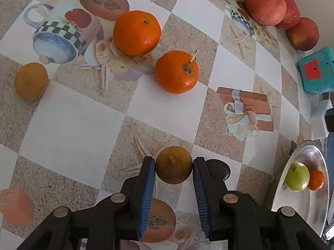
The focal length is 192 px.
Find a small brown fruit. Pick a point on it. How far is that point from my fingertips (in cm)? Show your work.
Where the fingertips would meet: at (171, 161), depth: about 13.1 cm
Small brown fruit: at (174, 164), depth: about 11.7 cm
Ahead = object depth - fingertip depth = 11.7 - 13.1 = -1.4 cm
Right of the fingertips: about 0.2 cm
Down from the fingertips: about -0.2 cm
Straight-line distance = sqrt(ahead^2 + right^2 + down^2) = sqrt((-1.4)^2 + 0.2^2 + (-0.2)^2) = 1.4 cm
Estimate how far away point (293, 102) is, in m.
0.278
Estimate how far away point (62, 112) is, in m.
0.125
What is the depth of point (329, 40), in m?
0.370
